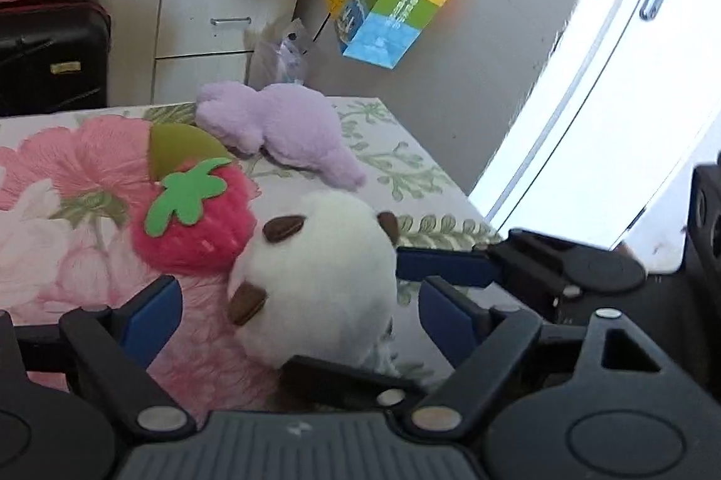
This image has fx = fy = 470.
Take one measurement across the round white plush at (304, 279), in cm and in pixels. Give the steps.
True span ~ 6.9 cm
Edges: (232, 279), (397, 281)
Span in the image = sqrt((397 - 232)**2 + (281 - 279)**2) = 165 px
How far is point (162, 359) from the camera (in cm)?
19.4
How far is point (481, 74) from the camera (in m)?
0.662
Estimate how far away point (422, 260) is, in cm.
21.4
